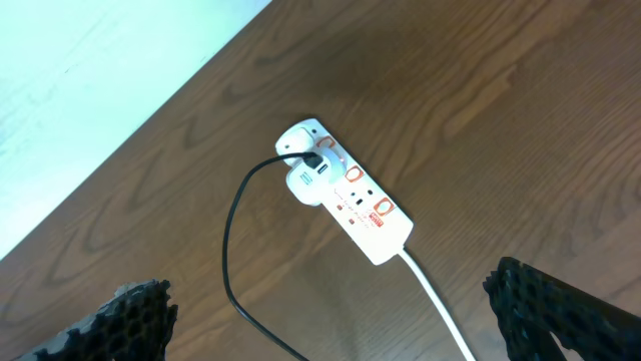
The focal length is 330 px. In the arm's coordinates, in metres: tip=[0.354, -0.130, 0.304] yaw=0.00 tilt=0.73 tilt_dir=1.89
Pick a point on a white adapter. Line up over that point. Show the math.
White adapter: at (331, 181)
Spot straight below the gripper: (391, 273)
Offset right in the picture ≈ -0.060 m
Offset up in the picture ≈ 0.104 m
Picture right, in the arm's axes = (cos(yaw), sin(yaw)) = (cos(0.00), sin(0.00)) = (1.000, 0.000)
Picture up, in the arm's axes = (-sin(yaw), cos(yaw)) = (0.000, 1.000)
Move = offset right × picture right + offset up × picture up = -0.060 × (1.000, 0.000) + 0.104 × (0.000, 1.000) = (-0.060, 0.104) m
Goal = tip + move = (0.354, -0.130) + (-0.060, 0.104) = (0.294, -0.026) m
Distance to move = √((-0.060)² + 0.104²) = 0.120 m
Lined up already (within 0.02 m)? 0.120 ≥ 0.02, so no
